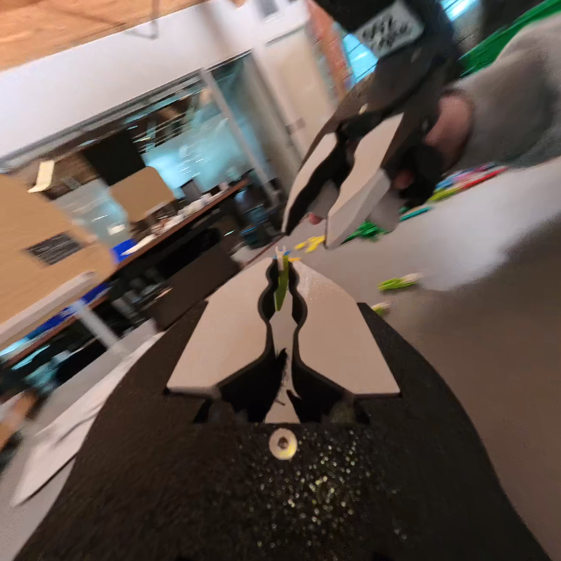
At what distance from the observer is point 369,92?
179 mm

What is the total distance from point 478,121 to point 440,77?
54 mm

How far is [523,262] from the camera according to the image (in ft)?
0.611

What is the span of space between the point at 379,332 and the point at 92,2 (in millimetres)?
4806

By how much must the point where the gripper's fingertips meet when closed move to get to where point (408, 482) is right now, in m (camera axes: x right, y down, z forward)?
(0.024, 0.047, -0.099)

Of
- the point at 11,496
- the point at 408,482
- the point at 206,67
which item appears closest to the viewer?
the point at 408,482

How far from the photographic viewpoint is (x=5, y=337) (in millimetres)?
283

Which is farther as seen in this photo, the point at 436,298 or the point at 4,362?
the point at 4,362

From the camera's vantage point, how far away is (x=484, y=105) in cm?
16.8

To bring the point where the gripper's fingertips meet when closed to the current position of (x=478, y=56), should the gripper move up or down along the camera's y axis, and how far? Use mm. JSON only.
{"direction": "up", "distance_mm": 413}

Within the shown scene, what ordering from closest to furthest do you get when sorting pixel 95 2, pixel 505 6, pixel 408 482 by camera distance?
pixel 408 482, pixel 505 6, pixel 95 2

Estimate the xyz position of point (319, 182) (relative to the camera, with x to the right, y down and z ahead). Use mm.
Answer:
(33, -82, 198)

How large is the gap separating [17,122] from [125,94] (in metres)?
1.213

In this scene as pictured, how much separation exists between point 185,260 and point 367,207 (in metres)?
1.829

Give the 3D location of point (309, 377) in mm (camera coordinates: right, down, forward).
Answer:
(8, 28, 68)

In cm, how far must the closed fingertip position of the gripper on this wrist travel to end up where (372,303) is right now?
13.6

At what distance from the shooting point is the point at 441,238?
0.865 ft

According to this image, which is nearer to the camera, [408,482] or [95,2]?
[408,482]

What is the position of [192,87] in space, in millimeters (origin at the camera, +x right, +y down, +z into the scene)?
(-1340, -2941, 3592)

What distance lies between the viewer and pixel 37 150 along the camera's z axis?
2.878 metres

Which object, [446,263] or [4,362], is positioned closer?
[446,263]

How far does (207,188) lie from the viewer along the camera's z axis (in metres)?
3.908

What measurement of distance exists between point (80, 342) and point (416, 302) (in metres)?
2.355

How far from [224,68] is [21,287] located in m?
4.887

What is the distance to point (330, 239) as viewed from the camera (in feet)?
0.524

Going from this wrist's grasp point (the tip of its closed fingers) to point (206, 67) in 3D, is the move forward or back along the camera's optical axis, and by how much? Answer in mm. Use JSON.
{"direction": "forward", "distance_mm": 3338}

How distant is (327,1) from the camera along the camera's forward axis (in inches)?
5.83
